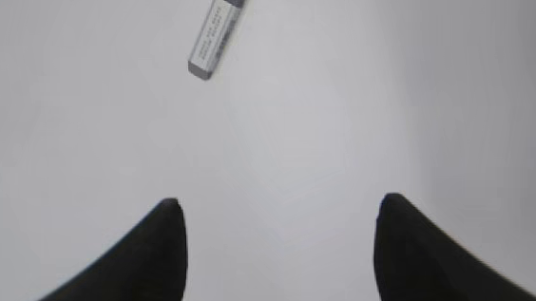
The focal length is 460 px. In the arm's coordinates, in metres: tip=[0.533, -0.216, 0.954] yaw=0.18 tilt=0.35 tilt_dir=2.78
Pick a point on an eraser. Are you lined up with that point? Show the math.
Eraser: at (228, 2)
Going straight down, the gripper lands at: (361, 111)
Offset right in the image ≈ -0.077 m
Offset up in the image ≈ 0.062 m
Image right, in the arm's axes = (cos(yaw), sin(yaw)) = (cos(0.18), sin(0.18)) = (0.984, 0.179)
Image up, in the arm's axes = (-sin(yaw), cos(yaw)) = (-0.179, 0.984)
Move = offset right × image right + offset up × image up = -0.077 × (0.984, 0.179) + 0.062 × (-0.179, 0.984) = (-0.087, 0.047) m
New position = tip + move = (0.533, -0.216) + (-0.087, 0.047) = (0.446, -0.169) m
Length of the move = √((-0.087)² + 0.047²) = 0.099 m
Lined up (within 0.02 m)? 0.099 ≥ 0.02, so no
